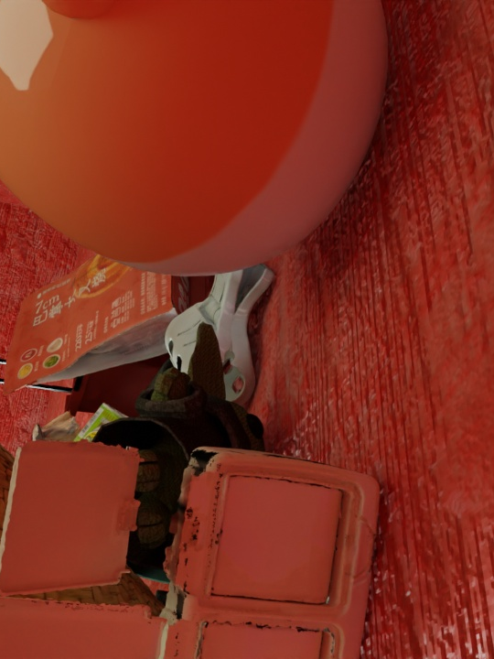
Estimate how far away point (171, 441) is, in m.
0.51
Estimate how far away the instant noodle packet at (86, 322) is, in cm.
89.7
